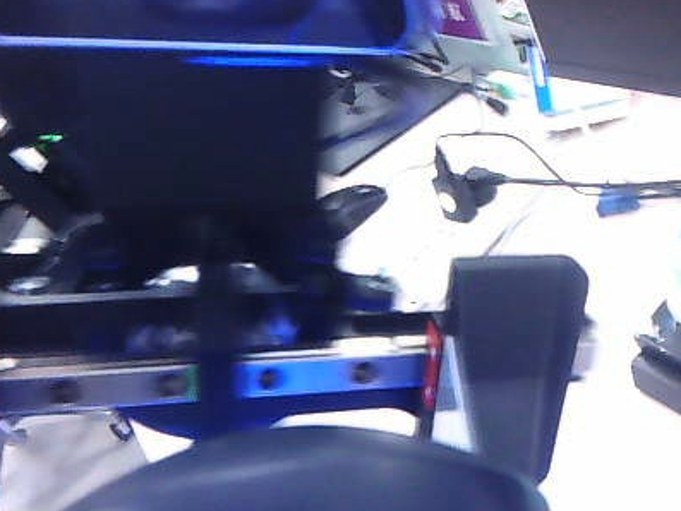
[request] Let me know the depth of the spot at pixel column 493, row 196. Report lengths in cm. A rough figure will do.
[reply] Approx. 75 centimeters.
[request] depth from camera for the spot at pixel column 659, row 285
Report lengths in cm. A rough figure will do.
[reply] Approx. 63 centimeters.
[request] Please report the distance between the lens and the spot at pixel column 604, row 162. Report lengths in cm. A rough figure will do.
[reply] Approx. 78 centimeters.
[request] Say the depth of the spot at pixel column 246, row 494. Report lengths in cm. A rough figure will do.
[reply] Approx. 7 centimeters.
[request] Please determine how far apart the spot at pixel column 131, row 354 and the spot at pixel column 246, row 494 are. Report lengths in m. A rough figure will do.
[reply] Approx. 0.10 meters.
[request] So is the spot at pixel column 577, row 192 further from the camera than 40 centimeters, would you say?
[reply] Yep.
